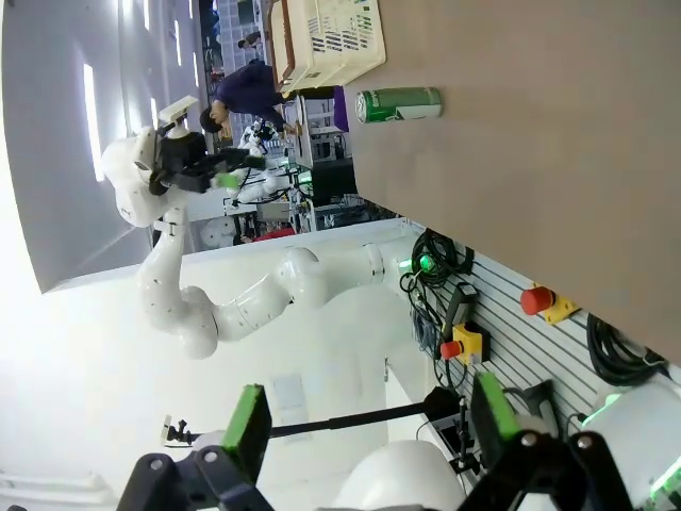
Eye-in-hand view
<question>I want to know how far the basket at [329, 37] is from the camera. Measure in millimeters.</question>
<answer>710mm.</answer>
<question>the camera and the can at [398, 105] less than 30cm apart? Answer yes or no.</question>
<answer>No.</answer>
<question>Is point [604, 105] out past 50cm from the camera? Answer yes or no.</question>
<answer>No.</answer>
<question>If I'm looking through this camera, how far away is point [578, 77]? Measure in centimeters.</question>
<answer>30.9cm.</answer>
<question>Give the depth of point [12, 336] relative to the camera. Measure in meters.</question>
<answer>1.441m.</answer>
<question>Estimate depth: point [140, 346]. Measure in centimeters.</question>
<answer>148.9cm.</answer>
